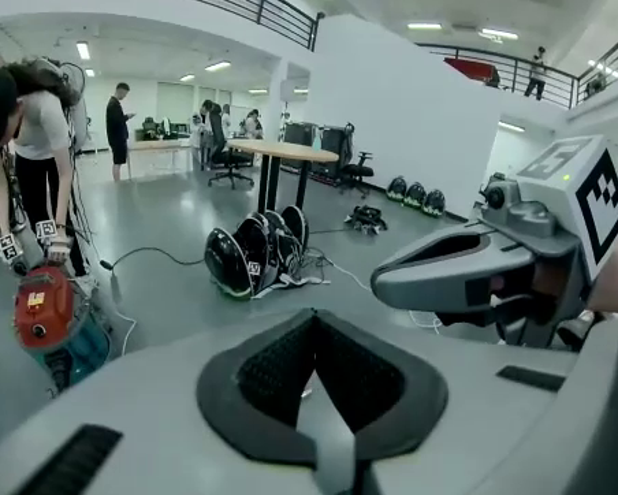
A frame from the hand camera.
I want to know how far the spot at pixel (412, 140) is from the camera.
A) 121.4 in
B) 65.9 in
A) 121.4 in
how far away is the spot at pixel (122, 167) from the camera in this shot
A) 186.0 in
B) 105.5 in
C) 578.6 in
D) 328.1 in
B) 105.5 in
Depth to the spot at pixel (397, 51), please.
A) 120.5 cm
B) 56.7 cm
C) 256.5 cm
C) 256.5 cm
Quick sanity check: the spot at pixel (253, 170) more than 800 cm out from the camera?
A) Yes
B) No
B) No
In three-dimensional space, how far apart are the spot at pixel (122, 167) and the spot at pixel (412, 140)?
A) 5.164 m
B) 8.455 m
A) 5.164 m
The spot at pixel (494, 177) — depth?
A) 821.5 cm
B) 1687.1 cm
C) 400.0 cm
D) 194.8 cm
C) 400.0 cm
